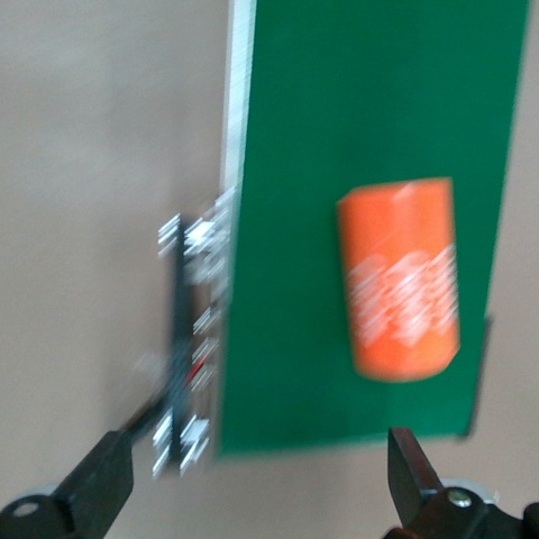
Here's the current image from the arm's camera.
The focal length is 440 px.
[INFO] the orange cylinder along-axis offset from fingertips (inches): 1.5
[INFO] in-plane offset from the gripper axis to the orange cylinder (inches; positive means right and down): (2.3, -3.2)
